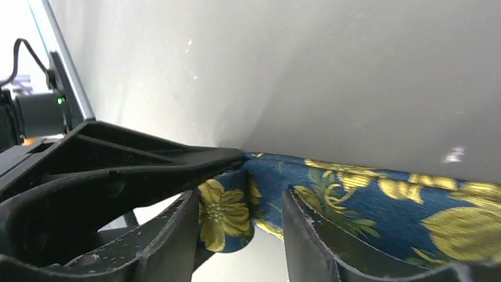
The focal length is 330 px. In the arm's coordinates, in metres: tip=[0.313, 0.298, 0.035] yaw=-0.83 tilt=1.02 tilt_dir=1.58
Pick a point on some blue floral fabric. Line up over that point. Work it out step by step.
Blue floral fabric: at (429, 220)
Going straight down, the gripper lands at: (263, 189)
Offset right in the image ≈ 0.075 m
Offset up in the image ≈ 0.015 m, after correcting for the viewing angle (in raw pixels, the point is below the landing spot)
Image right, in the arm's axes = (cos(yaw), sin(yaw)) = (cos(-0.83), sin(-0.83)) = (0.675, -0.738)
Image up, in the arm's axes = (-sin(yaw), cos(yaw)) = (0.738, 0.675)
Move = offset right * image right + offset up * image up = 0.075 * (0.675, -0.738) + 0.015 * (0.738, 0.675) = (0.062, -0.045) m
Goal = tip + move = (0.313, 0.298) + (0.062, -0.045) = (0.375, 0.253) m
Length of the move = sqrt(0.062^2 + (-0.045)^2) = 0.077 m
Already lined up (within 0.02 m)? 0.077 >= 0.02, so no
